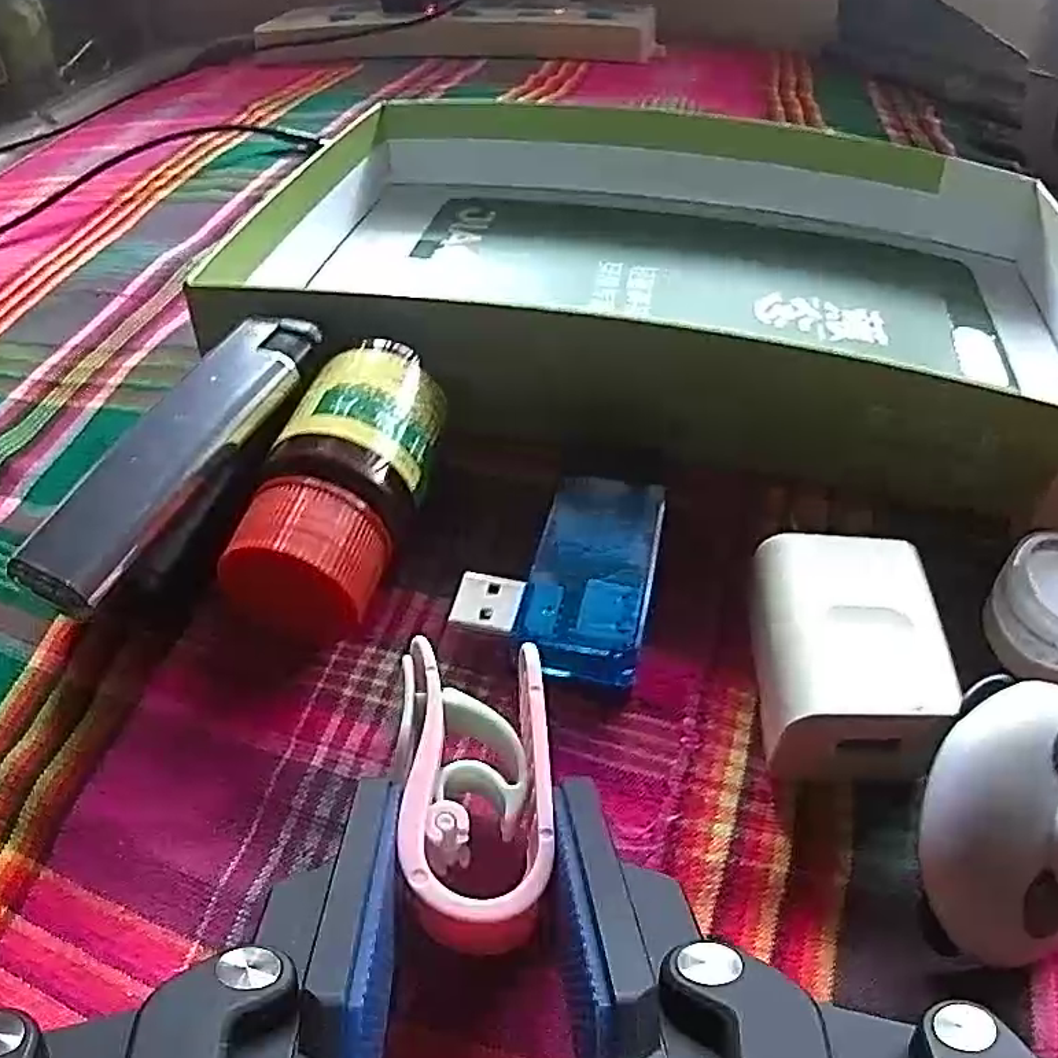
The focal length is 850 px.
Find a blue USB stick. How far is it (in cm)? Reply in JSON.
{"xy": [596, 579], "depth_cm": 14.6}
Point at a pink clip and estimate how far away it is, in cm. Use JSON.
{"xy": [475, 840], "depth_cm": 11.2}
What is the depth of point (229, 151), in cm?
34.2
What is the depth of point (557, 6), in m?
0.435
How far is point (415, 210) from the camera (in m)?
0.274
